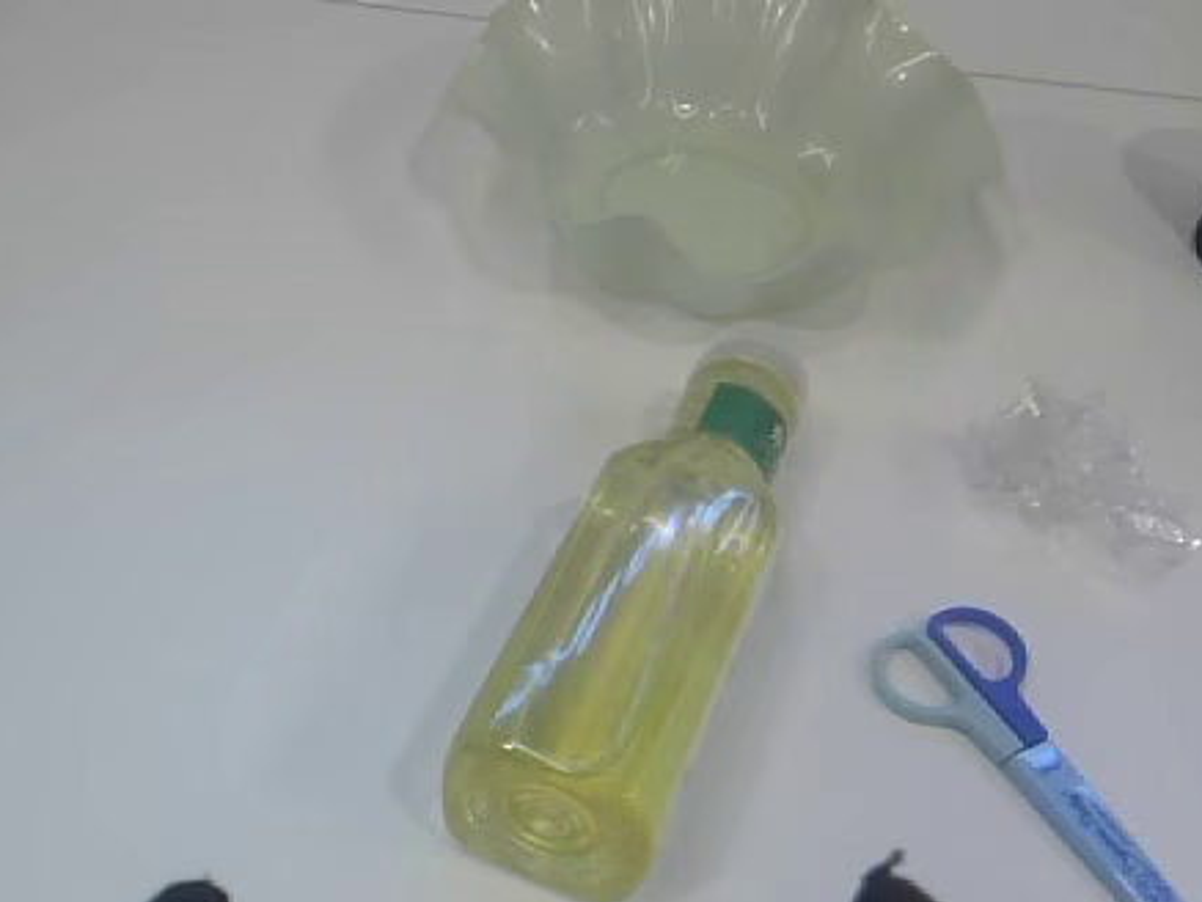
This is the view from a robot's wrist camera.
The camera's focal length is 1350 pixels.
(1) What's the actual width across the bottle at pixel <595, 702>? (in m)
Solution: Looks like 0.059 meters.
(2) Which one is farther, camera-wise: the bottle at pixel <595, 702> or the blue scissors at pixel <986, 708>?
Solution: The blue scissors is the more distant one.
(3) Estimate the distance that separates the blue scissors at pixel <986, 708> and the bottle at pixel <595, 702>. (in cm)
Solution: That's roughly 14.6 centimeters.
